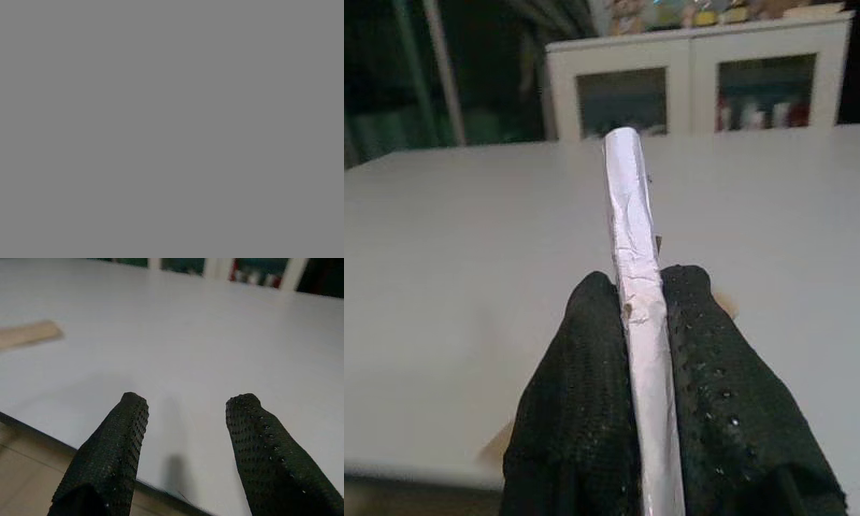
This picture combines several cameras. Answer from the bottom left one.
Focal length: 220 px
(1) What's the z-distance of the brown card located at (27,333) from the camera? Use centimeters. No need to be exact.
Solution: 26 centimeters
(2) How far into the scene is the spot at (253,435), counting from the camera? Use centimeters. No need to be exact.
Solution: 7 centimeters
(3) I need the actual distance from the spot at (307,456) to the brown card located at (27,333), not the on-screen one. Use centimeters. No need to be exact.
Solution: 31 centimeters
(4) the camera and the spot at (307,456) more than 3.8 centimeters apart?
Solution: Yes
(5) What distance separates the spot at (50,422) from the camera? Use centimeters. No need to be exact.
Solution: 17 centimeters
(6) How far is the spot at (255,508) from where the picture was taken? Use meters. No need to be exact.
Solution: 0.07 meters
